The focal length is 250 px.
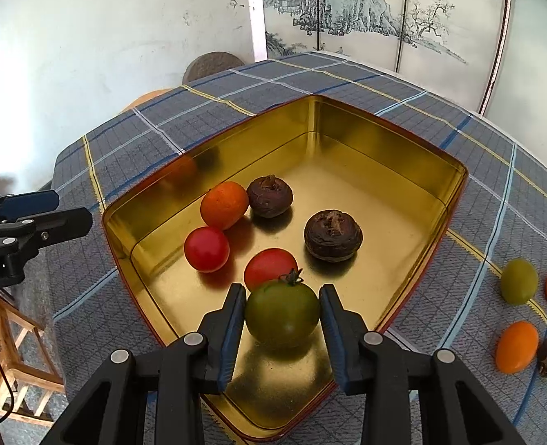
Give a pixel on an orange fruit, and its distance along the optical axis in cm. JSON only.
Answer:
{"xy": [224, 205], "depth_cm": 16.7}

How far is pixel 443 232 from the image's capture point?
122mm

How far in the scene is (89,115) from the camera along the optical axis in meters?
1.137

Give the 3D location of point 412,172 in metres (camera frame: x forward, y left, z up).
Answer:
(0.207, -0.131, 0.047)

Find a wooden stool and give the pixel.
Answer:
(9,342)

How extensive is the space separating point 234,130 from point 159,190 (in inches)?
3.12

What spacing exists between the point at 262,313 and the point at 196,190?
0.465 feet

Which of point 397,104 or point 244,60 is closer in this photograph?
point 397,104

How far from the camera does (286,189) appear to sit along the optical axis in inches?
7.52

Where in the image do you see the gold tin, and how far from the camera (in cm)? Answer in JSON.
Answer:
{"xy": [462, 172], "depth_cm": 15.8}

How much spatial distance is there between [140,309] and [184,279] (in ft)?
0.213

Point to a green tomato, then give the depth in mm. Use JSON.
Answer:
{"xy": [282, 313], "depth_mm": 99}

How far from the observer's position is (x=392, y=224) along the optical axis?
0.188 m

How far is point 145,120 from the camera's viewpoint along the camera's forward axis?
34.7 centimetres

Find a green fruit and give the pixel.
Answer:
(519, 280)

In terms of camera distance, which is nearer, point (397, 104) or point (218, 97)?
point (397, 104)

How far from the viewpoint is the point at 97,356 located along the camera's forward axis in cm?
13.0

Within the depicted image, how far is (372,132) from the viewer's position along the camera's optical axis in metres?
0.217

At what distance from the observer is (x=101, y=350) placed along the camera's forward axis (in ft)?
0.437

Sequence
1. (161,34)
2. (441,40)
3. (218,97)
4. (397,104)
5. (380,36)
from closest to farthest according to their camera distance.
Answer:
(397,104), (218,97), (441,40), (380,36), (161,34)

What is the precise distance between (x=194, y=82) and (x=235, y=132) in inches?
13.21

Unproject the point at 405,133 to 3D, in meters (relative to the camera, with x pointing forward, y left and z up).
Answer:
(0.191, -0.116, 0.080)
